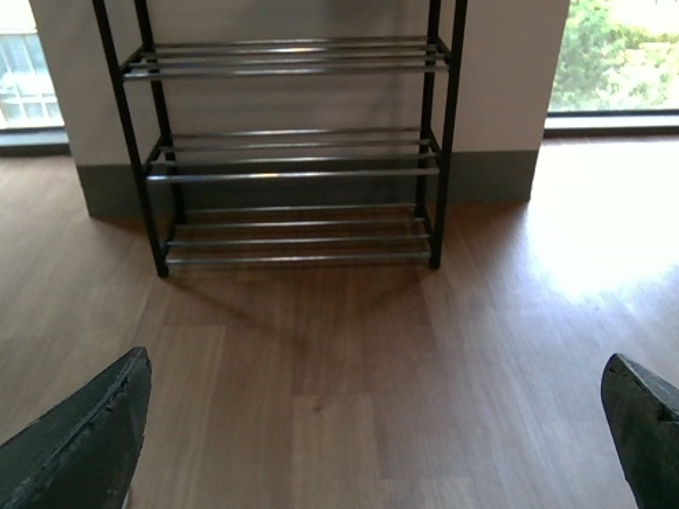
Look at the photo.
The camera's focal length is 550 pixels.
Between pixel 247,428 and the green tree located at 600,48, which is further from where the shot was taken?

green tree located at 600,48

